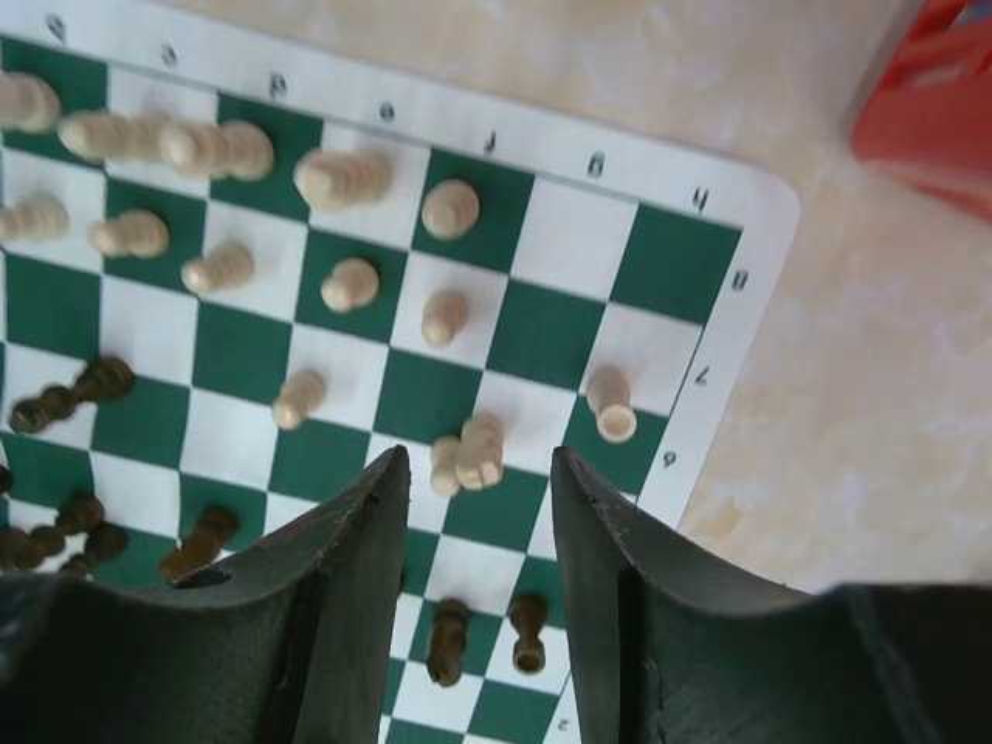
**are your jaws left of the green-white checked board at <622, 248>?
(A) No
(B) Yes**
(B)

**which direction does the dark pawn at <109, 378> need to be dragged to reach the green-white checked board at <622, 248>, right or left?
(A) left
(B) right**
(B)

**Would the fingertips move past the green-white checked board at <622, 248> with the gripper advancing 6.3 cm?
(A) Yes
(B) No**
(B)

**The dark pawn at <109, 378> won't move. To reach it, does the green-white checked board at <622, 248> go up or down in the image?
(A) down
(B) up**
(A)

